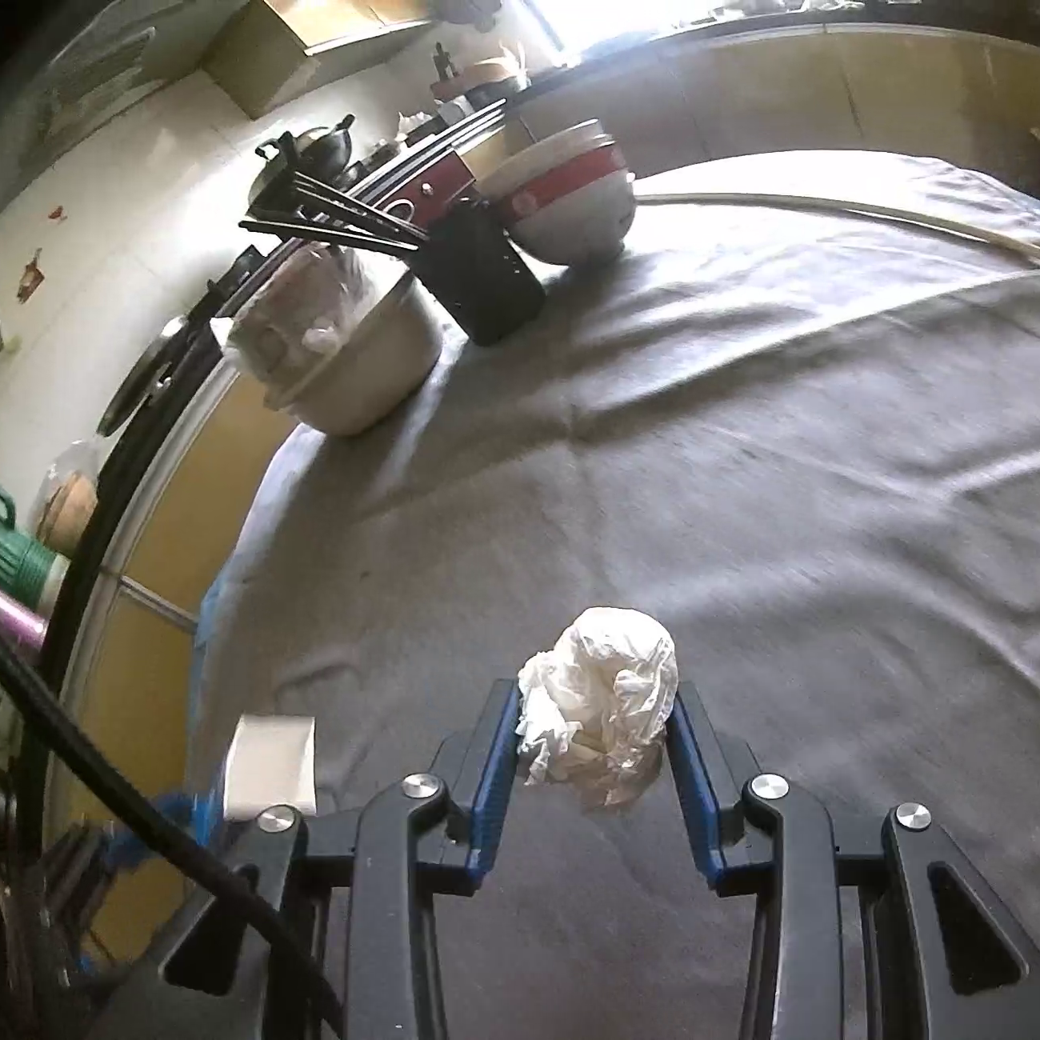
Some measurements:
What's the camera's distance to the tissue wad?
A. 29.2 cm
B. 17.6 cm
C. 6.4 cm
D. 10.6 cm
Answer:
D. 10.6 cm
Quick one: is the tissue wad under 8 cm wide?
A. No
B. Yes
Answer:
B. Yes
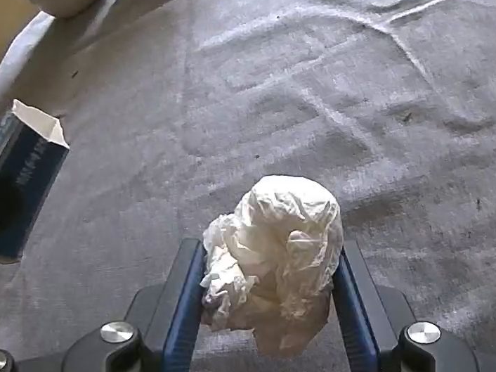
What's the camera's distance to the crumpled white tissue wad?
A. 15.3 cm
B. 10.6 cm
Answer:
B. 10.6 cm
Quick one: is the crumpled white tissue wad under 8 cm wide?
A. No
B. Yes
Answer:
B. Yes
